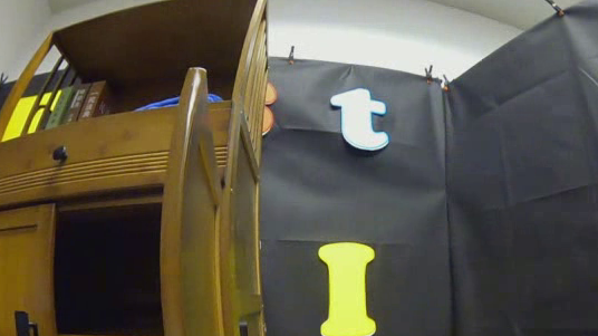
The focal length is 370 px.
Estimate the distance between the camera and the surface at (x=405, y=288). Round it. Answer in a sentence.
The estimated depth of the surface at (x=405, y=288) from the camera is 38 in.
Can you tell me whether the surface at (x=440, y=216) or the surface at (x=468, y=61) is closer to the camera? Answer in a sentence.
Looking at the surface at (x=440, y=216) and the surface at (x=468, y=61), what sits nearer the lens is the surface at (x=440, y=216).
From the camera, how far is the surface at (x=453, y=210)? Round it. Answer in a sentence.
The surface at (x=453, y=210) lies at roughly 42 in from the camera.
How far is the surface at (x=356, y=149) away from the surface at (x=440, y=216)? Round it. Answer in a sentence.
From the surface at (x=356, y=149) to the surface at (x=440, y=216) it is 15 in.
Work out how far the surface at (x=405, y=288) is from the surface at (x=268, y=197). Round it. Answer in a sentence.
distance from the surface at (x=405, y=288) to the surface at (x=268, y=197) is roughly 20 in
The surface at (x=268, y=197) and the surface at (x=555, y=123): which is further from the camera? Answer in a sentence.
Of the surface at (x=268, y=197) and the surface at (x=555, y=123), the one sitting further away is the surface at (x=268, y=197).
